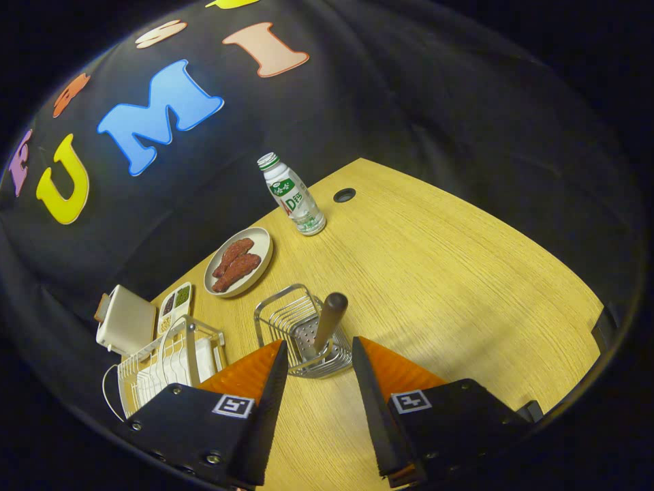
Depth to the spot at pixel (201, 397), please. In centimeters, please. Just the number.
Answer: 6
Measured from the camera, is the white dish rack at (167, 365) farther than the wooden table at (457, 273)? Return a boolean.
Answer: True
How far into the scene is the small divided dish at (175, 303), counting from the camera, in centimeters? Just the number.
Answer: 49
